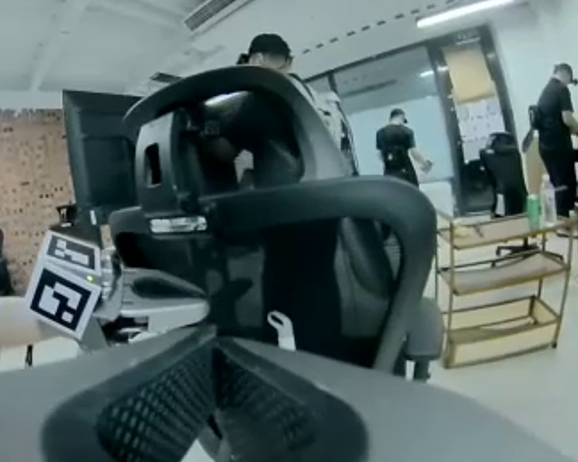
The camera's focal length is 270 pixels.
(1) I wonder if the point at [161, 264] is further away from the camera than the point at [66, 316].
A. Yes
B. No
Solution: A. Yes
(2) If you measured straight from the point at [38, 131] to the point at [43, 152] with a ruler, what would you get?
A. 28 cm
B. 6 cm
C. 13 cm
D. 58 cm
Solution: A. 28 cm
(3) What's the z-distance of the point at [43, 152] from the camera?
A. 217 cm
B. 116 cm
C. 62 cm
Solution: A. 217 cm
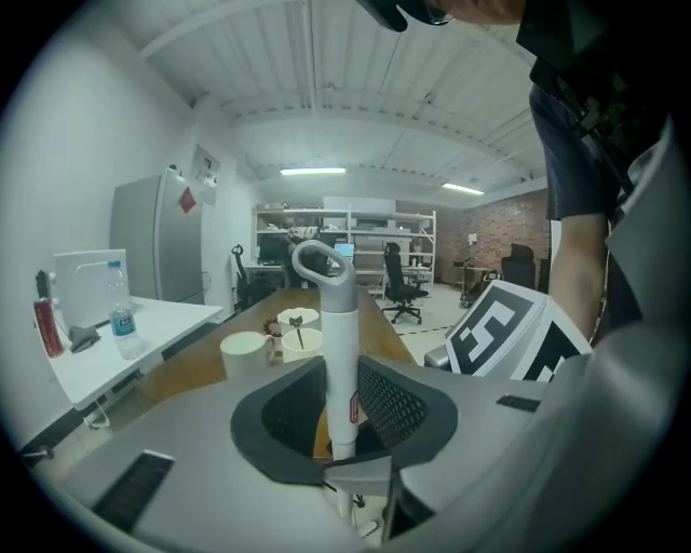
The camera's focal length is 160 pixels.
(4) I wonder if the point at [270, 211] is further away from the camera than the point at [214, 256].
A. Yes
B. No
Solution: A. Yes
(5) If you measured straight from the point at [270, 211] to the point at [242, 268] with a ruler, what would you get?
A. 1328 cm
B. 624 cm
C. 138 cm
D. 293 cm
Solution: C. 138 cm
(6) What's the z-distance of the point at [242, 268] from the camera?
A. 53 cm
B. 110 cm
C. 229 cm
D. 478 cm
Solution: C. 229 cm
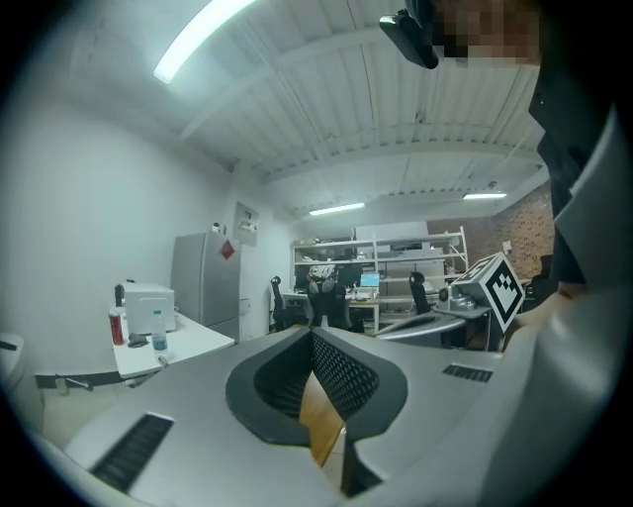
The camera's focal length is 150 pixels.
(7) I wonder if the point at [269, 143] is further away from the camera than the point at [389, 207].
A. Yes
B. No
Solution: B. No
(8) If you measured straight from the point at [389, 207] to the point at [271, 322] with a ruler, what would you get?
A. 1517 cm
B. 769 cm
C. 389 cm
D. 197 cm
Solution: C. 389 cm
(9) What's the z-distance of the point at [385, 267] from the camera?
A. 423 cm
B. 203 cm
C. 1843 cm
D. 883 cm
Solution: A. 423 cm
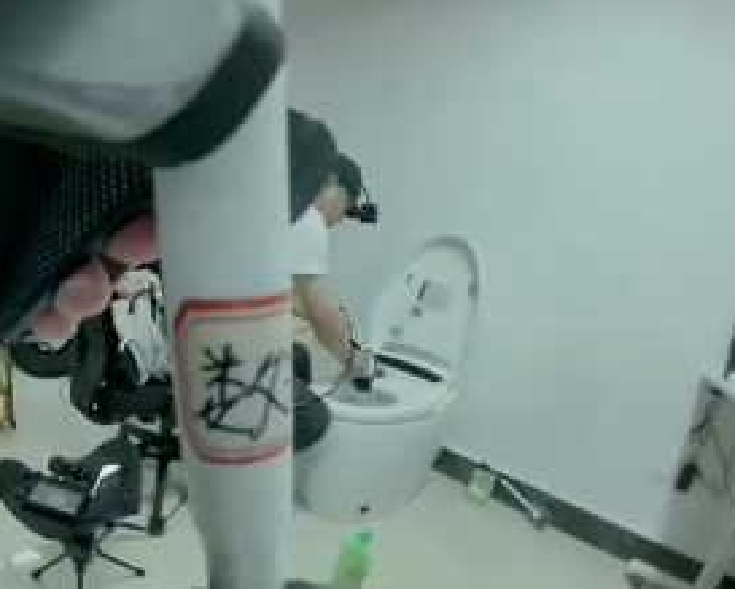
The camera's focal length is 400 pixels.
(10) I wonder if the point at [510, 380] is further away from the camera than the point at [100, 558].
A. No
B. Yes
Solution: B. Yes
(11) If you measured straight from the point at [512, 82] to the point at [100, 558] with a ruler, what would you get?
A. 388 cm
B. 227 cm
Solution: B. 227 cm
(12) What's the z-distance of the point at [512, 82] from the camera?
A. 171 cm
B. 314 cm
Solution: A. 171 cm
